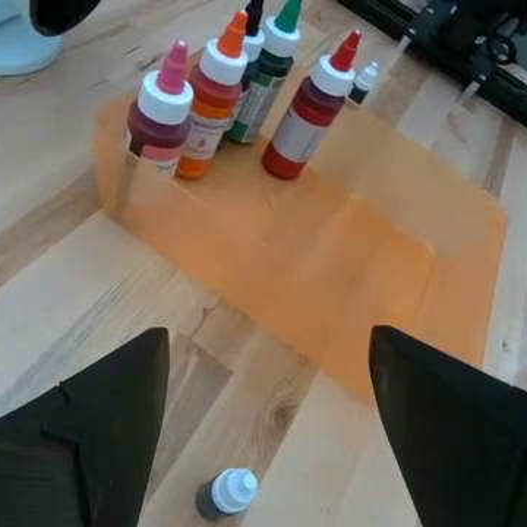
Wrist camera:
Working up from the photo's lower edge, would the orange bottle at <215, 78> be met later than the white cap at <234, 488>? yes
If the image is read out row by row starting from the top, is the red cap at <341, 59> reached before the white cap at <234, 488>? yes
To narrow the gap between the orange bottle at <215, 78> and the red cap at <341, 59> by nudging only the red cap at <341, 59>, which side of the red cap at <341, 59> do you touch, right or left, in the camera's view? right
After the wrist spins the camera half a turn around its viewing axis, where would the white cap at <234, 488> be relative to the red cap at <341, 59>: left or right? right
If a photographer sorted just the white cap at <234, 488> and the red cap at <341, 59> into near and far layers, would the red cap at <341, 59> go in the background or the foreground? the background
